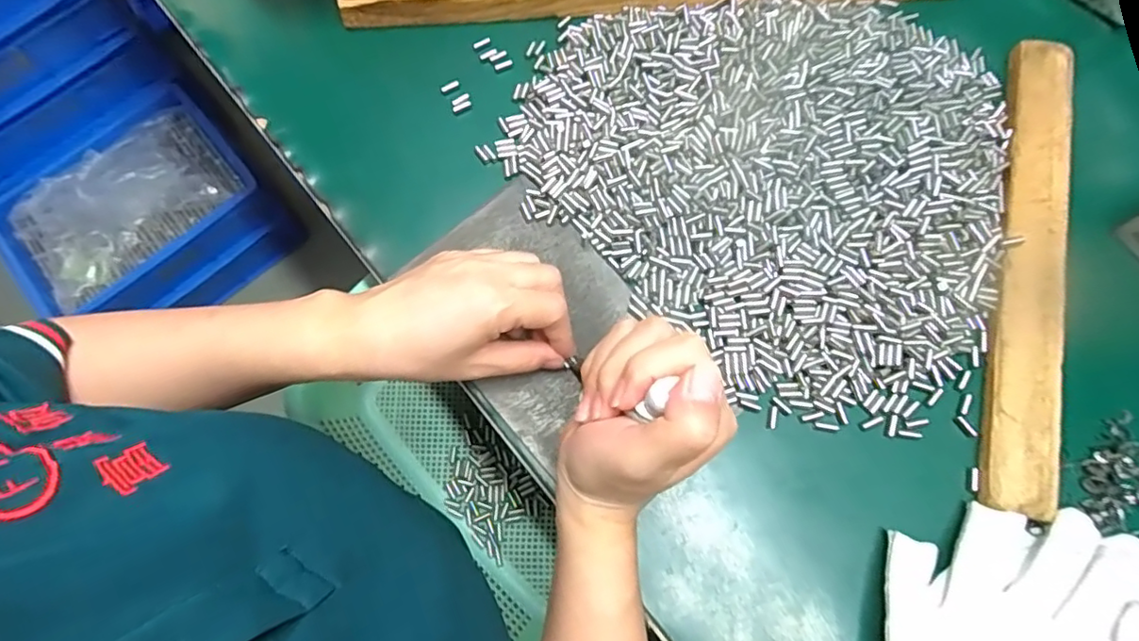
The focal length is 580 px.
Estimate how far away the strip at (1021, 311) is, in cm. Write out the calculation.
Edges: (1048, 42), (1014, 512)
Physical span ≈ 28.8 cm
Apparent span = √((1048 - 1014)² + (512 - 42)²) = 471 px
Distance = focal length · physical span / apparent span = 580 · 28.8 / 471 = 35.5 cm
